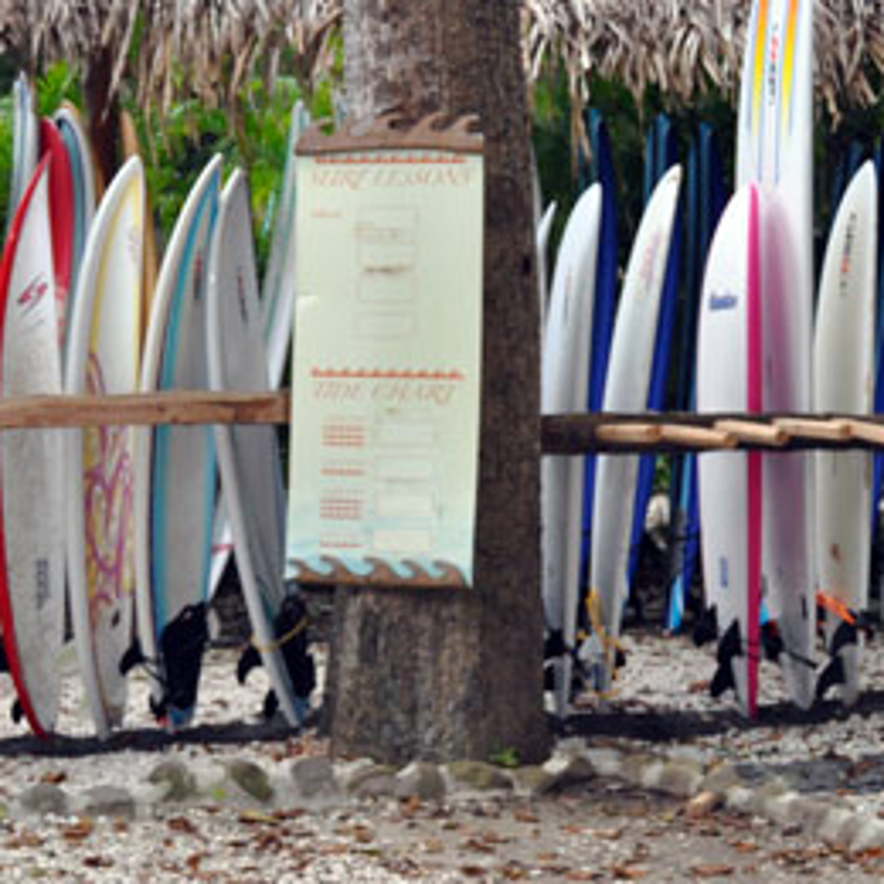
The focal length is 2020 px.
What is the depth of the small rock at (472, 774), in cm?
414.6
